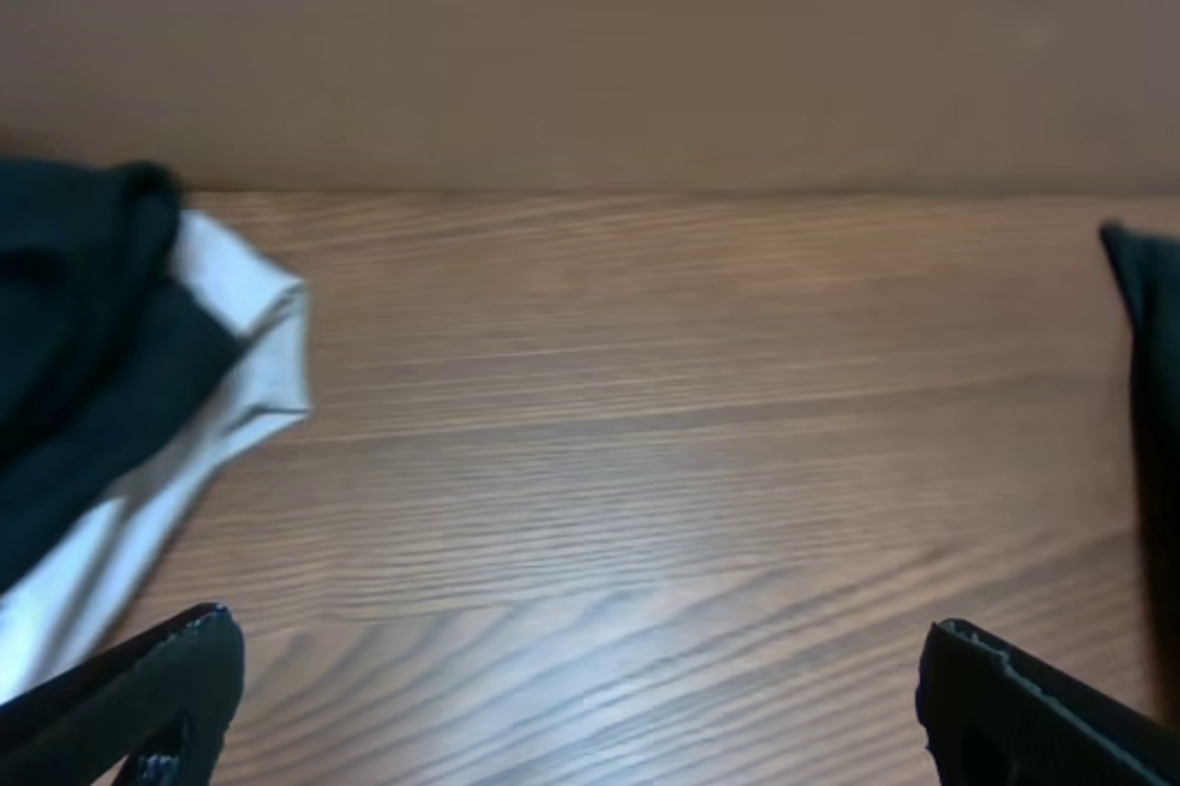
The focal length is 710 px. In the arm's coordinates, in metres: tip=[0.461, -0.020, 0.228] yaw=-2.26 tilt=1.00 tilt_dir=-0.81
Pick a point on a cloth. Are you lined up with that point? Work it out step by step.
Cloth: at (38, 634)
Where the gripper would land, going straight down: (475, 755)
Error right in the image: about -0.142 m
Error up in the image: about 0.026 m
Image right, in the arm's axes = (cos(yaw), sin(yaw)) = (cos(-2.26), sin(-2.26)) = (-0.636, -0.772)
Image up, in the arm's axes = (-sin(yaw), cos(yaw)) = (0.772, -0.636)
Move = error right * image right + error up * image up = -0.142 * (-0.636, -0.772) + 0.026 * (0.772, -0.636) = (0.110, 0.093) m
New position = tip + move = (0.461, -0.020) + (0.110, 0.093) = (0.571, 0.073) m
Distance to move = sqrt(0.110^2 + 0.093^2) = 0.144 m
Lined up (within 0.02 m)? 0.144 >= 0.02, so no
